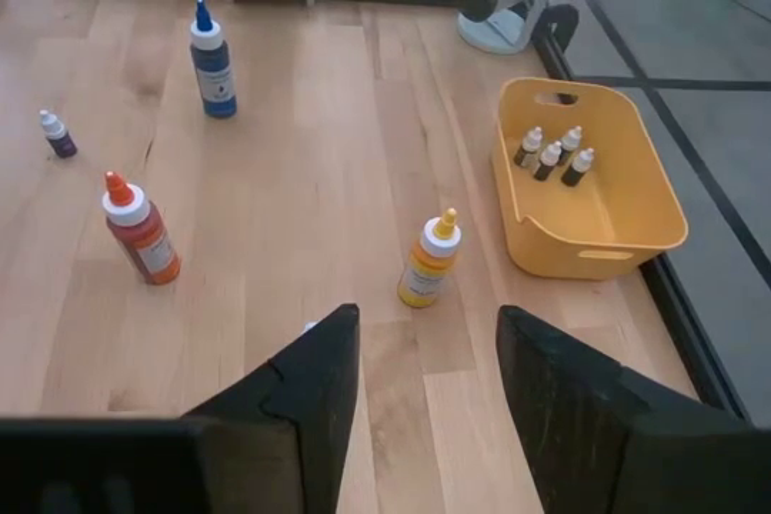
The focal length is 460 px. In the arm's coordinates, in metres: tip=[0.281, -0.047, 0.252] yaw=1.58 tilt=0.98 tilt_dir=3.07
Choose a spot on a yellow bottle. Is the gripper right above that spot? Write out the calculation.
Yellow bottle: pixel (431, 259)
Going straight down, the gripper lands at: (351, 495)
Error right in the image ≈ 0.046 m
Error up in the image ≈ 0.148 m
Image right, in the arm's axes = (cos(yaw), sin(yaw)) = (cos(1.58), sin(1.58)) = (-0.009, 1.000)
Image up, in the arm's axes = (-sin(yaw), cos(yaw)) = (-1.000, -0.009)
Move = error right × image right + error up × image up = 0.046 × (-0.009, 1.000) + 0.148 × (-1.000, -0.009) = (-0.148, 0.045) m
New position = tip + move = (0.281, -0.047) + (-0.148, 0.045) = (0.133, -0.002) m
Length of the move = √((-0.148)² + 0.045²) = 0.155 m
Lined up (within 0.02 m)? 0.155 ≥ 0.02, so no
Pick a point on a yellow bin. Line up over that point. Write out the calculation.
Yellow bin: pixel (590, 229)
Going straight down, the gripper lands at: (351, 495)
Error right in the image ≈ 0.234 m
Error up in the image ≈ 0.251 m
Image right, in the arm's axes = (cos(yaw), sin(yaw)) = (cos(1.58), sin(1.58)) = (-0.009, 1.000)
Image up, in the arm's axes = (-sin(yaw), cos(yaw)) = (-1.000, -0.009)
Move = error right × image right + error up × image up = 0.234 × (-0.009, 1.000) + 0.251 × (-1.000, -0.009) = (-0.253, 0.232) m
New position = tip + move = (0.281, -0.047) + (-0.253, 0.232) = (0.028, 0.185) m
Length of the move = √((-0.253)² + 0.232²) = 0.343 m
Lined up before moving (within 0.02 m)? 0.343 ≥ 0.02, so no
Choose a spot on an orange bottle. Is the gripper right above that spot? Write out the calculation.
Orange bottle: pixel (133, 216)
Going straight down, the gripper lands at: (351, 495)
Error right in the image ≈ -0.163 m
Error up in the image ≈ 0.154 m
Image right, in the arm's axes = (cos(yaw), sin(yaw)) = (cos(1.58), sin(1.58)) = (-0.009, 1.000)
Image up, in the arm's axes = (-sin(yaw), cos(yaw)) = (-1.000, -0.009)
Move = error right × image right + error up × image up = -0.163 × (-0.009, 1.000) + 0.154 × (-1.000, -0.009) = (-0.153, -0.164) m
New position = tip + move = (0.281, -0.047) + (-0.153, -0.164) = (0.128, -0.211) m
Length of the move = √((-0.153)² + (-0.164)²) = 0.224 m
Lined up (within 0.02 m)? 0.224 ≥ 0.02, so no
